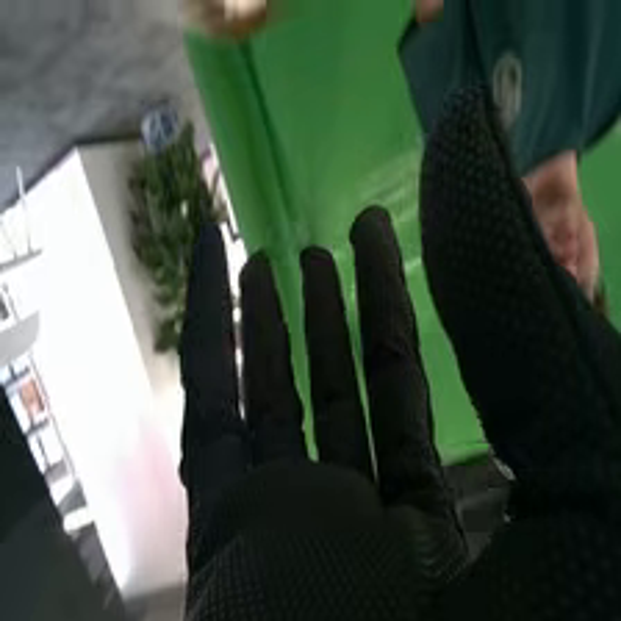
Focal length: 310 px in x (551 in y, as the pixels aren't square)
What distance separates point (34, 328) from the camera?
7.7 ft
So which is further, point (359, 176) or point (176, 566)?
point (176, 566)
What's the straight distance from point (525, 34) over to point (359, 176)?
2.2 ft
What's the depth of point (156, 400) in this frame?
7.7 ft
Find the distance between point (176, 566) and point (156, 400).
2.7 ft
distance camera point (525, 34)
2.0 ft
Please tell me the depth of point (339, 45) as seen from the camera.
3.8 ft
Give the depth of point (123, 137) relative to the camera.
8.4 ft
